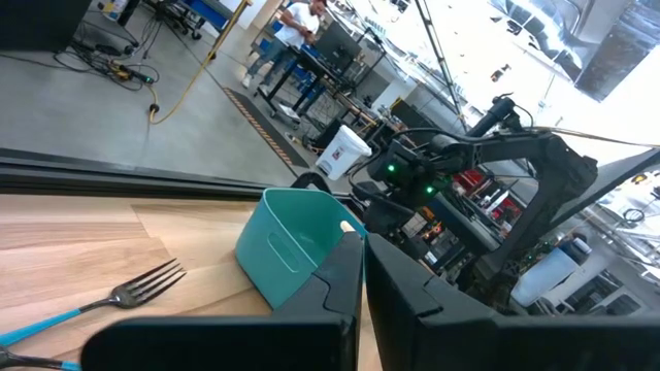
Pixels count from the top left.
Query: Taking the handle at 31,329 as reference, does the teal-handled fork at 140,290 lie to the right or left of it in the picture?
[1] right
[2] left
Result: 1
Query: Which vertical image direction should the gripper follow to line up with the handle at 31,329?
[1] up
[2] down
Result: 2
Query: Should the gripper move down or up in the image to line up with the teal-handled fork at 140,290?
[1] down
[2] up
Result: 1
